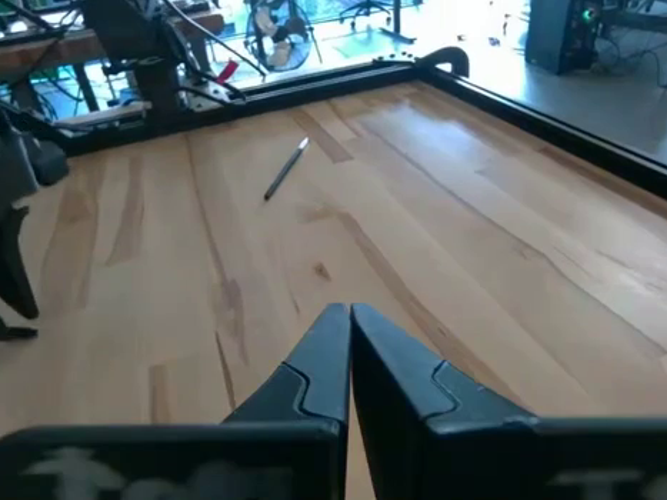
Q1. How much greater is the camera distance to the point at [313, 130] than to the point at [443, 349]?
[a] 295 millimetres
[b] 429 millimetres
A1. a

Q2. Estimate the distance that separates the point at [390, 427] and the point at [552, 126].
[a] 478 millimetres
[b] 1460 millimetres
[c] 693 millimetres
[d] 1006 millimetres
A2. a

Q3. Please tell me the depth of the point at [593, 255] as seen from the camera.
[a] 535 millimetres
[b] 333 millimetres
A3. b

Q4. From this vantage point, how far off is the point at [390, 427]?
[a] 106 millimetres
[b] 75 millimetres
[c] 214 millimetres
[d] 151 millimetres
A4. b

Q5. How far is the point at [242, 225] from where the picture was taken?
[a] 287 millimetres
[b] 201 millimetres
[c] 409 millimetres
[d] 141 millimetres
A5. c

Q6. does the point at [552, 126] exceed 800 millimetres in distance from the camera
[a] Yes
[b] No
A6. b

Q7. From this vantage point, how far off is the point at [114, 270]?
[a] 208 millimetres
[b] 116 millimetres
[c] 661 millimetres
[d] 371 millimetres
A7. d

